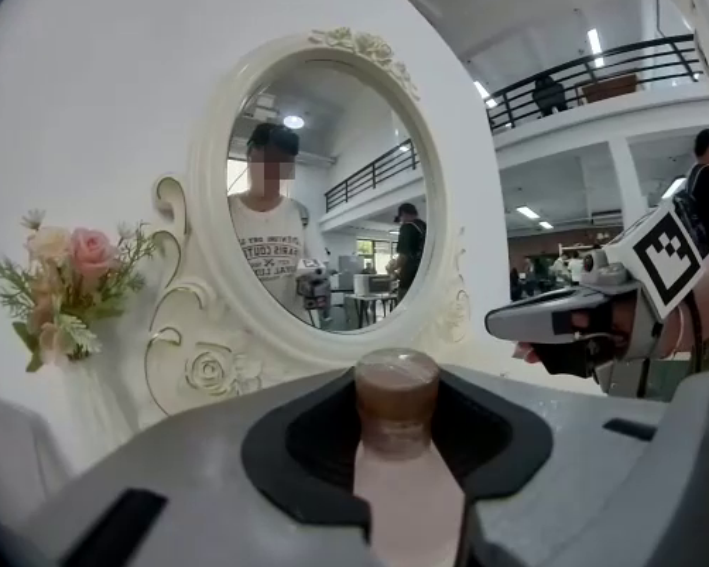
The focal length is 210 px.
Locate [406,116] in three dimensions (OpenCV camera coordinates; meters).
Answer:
(0.119, -0.423, 0.436)

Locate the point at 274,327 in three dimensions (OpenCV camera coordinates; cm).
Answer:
(-10.7, 5.9, 28.3)

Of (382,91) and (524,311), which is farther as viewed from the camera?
(382,91)

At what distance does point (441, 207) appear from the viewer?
18.95 inches

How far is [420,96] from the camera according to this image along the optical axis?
0.418 meters

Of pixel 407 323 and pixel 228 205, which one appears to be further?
pixel 407 323

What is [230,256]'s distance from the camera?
0.823ft

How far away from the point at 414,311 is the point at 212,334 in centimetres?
35.0

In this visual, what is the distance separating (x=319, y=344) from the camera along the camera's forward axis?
31.5 centimetres

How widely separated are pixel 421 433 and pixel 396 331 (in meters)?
0.319

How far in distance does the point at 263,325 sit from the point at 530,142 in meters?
3.233

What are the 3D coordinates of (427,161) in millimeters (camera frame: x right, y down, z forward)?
(180, -312, 472)

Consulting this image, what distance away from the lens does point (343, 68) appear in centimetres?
33.8

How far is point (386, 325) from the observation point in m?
0.407

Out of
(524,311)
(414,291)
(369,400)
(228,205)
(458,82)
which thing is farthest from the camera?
(458,82)

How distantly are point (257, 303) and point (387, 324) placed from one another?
0.241 m

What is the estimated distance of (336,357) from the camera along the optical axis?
12.94 inches

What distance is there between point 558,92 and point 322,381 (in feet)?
12.703

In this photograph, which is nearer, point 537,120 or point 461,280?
point 461,280

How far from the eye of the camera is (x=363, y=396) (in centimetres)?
8.0

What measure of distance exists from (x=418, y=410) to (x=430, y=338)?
16.70 inches

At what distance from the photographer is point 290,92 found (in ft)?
0.993

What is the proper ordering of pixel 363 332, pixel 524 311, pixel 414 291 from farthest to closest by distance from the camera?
pixel 414 291 > pixel 363 332 > pixel 524 311
